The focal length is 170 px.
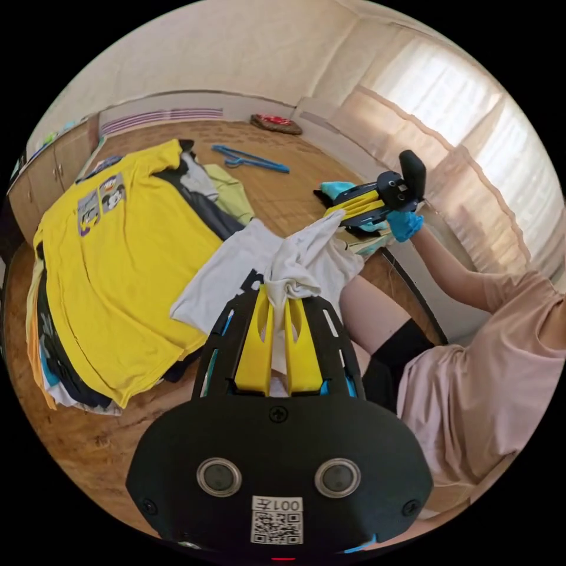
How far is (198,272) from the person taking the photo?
10.75 inches

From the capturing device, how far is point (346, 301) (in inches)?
18.20

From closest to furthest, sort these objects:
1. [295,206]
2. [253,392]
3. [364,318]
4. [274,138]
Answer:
[253,392], [364,318], [295,206], [274,138]

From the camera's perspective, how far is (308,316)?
3.71 inches

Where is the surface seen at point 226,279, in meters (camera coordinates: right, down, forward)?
(-0.107, -0.013, 0.291)

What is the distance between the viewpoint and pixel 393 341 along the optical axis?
350 millimetres

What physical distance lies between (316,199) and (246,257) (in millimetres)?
528

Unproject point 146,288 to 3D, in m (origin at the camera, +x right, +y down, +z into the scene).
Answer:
(-0.238, 0.002, 0.226)

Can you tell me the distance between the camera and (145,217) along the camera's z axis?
269mm

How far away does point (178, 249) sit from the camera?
285 mm

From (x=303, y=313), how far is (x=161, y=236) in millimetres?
338

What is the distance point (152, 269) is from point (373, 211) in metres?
0.373

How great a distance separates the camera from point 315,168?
3.145ft

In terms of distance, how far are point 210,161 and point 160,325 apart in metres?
0.752

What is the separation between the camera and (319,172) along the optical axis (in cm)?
93.6

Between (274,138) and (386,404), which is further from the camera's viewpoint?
(274,138)

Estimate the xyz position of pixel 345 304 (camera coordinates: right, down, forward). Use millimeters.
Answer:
(178, 52, 467)

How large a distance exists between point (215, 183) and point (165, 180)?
17.7 centimetres

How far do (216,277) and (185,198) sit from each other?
24.4 cm

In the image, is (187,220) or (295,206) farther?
(295,206)

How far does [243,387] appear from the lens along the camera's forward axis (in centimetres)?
6.1

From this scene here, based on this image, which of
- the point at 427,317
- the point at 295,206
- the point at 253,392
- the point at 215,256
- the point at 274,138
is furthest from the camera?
the point at 427,317

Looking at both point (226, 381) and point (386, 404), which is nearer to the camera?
point (226, 381)
